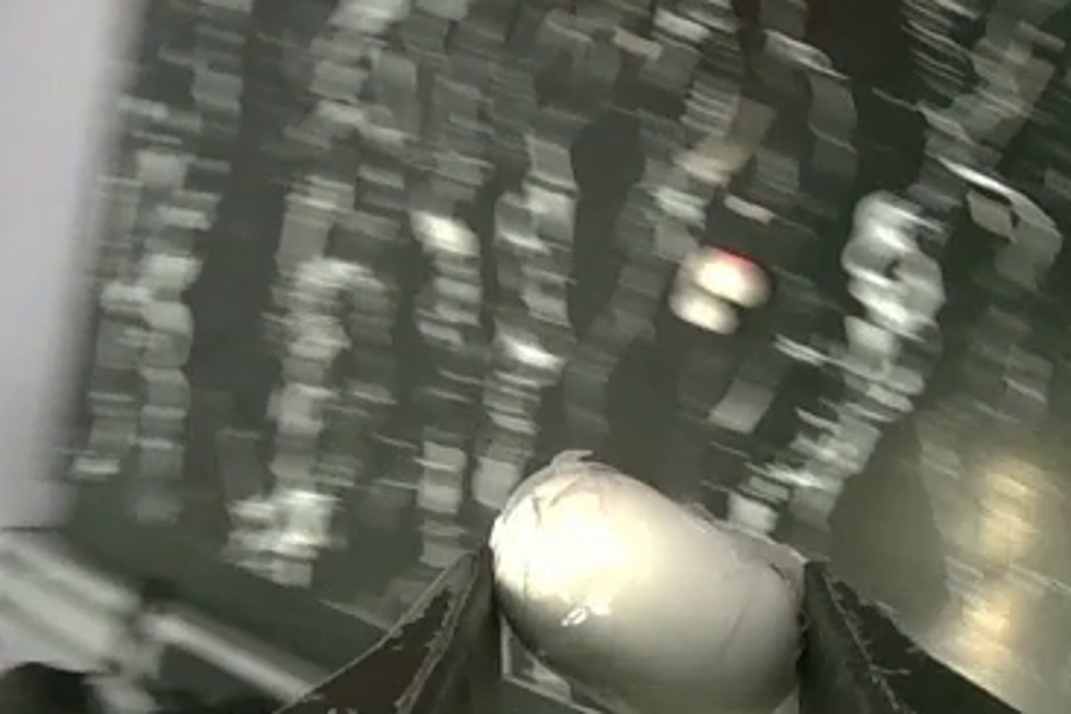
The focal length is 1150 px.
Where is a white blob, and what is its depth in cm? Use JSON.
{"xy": [648, 604], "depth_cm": 12.7}
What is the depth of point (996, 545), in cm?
35.3
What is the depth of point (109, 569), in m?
0.66
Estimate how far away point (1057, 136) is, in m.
0.35
